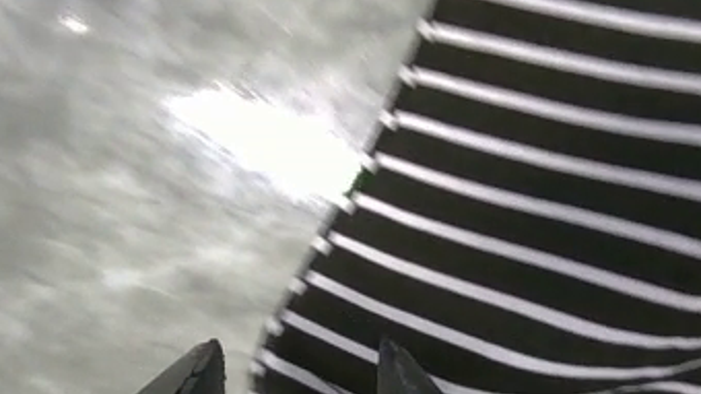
Quick one: depth of the striped cloth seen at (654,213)? In centimeters, please. Reply in plain English.
16.3 cm.

Should the jaws be shifted right to match up with the striped cloth?
Yes.

